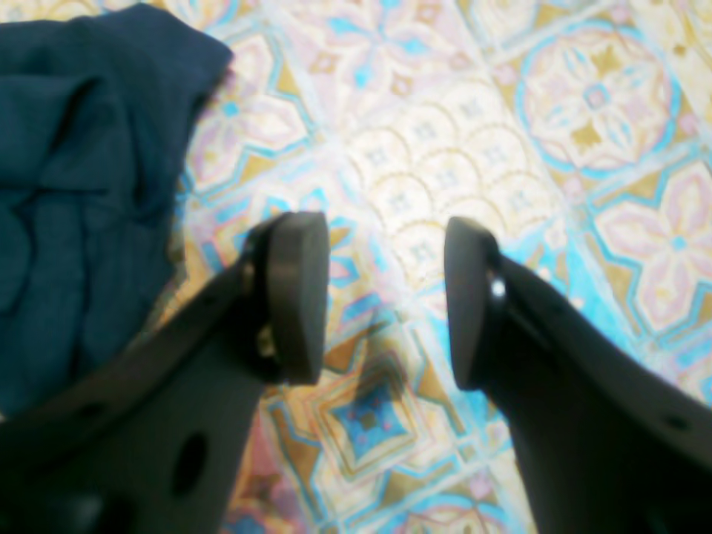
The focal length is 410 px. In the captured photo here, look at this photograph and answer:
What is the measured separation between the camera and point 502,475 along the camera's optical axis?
0.645ft

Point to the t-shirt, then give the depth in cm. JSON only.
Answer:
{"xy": [15, 186], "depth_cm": 21.1}

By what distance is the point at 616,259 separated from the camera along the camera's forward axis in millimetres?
203

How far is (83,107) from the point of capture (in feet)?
0.683

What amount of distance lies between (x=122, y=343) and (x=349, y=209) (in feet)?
0.430

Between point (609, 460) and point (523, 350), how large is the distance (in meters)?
0.025

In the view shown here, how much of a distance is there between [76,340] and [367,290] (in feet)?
0.473

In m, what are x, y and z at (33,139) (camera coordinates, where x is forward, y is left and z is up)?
(0.203, 0.155, 0.062)

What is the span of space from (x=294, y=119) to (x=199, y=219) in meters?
0.074

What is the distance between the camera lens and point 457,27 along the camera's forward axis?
0.221m

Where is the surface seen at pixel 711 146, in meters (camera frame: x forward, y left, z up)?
(0.206, -0.191, 0.065)

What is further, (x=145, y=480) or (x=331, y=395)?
(x=331, y=395)

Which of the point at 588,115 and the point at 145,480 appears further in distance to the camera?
the point at 588,115

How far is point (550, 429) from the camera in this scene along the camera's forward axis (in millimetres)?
71

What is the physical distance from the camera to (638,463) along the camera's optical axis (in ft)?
0.167

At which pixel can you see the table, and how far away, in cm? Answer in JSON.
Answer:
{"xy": [608, 186], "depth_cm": 20.7}

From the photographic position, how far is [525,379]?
78mm

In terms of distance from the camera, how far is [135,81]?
21.1 cm
